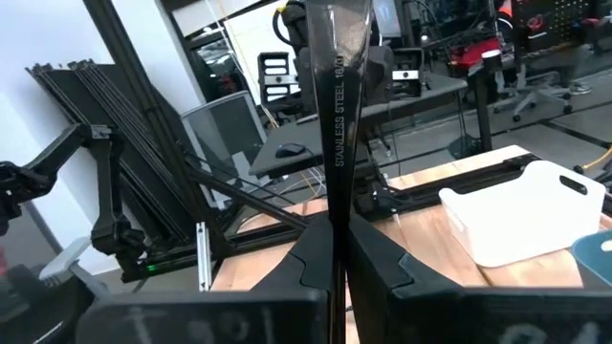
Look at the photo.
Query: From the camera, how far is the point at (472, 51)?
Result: around 92.0 in
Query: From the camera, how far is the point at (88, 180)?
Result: around 105.4 in
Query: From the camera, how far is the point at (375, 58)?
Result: around 12.5 in
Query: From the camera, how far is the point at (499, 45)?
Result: around 87.7 in
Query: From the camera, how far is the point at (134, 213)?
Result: around 113.8 in
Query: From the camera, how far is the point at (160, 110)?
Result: around 24.8 in
